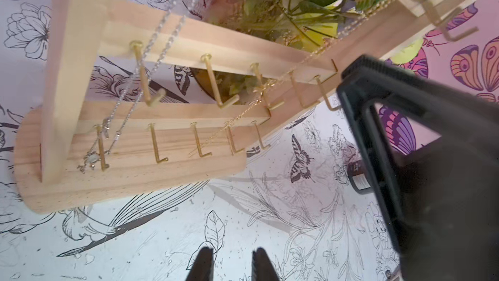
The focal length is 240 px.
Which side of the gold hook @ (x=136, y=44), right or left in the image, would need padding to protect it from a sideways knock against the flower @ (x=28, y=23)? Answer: Left
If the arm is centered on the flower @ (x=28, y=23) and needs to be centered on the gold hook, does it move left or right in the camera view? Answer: Right
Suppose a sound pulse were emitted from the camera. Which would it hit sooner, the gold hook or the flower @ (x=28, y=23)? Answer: The gold hook
